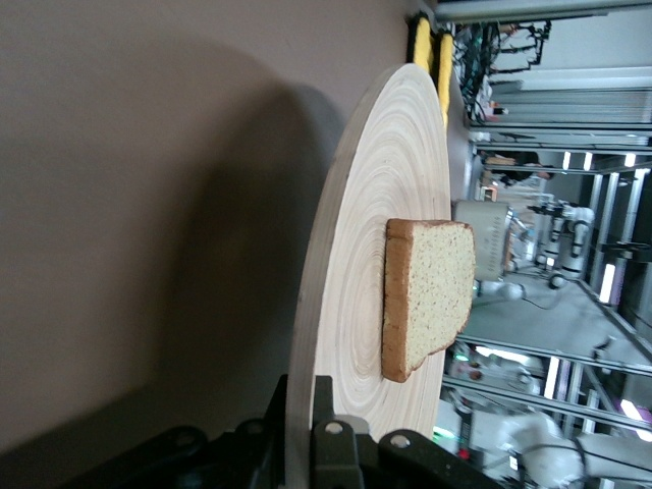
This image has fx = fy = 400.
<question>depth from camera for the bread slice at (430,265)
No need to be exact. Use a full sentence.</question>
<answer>The scene depth at the bread slice at (430,265) is 302 millimetres.</answer>
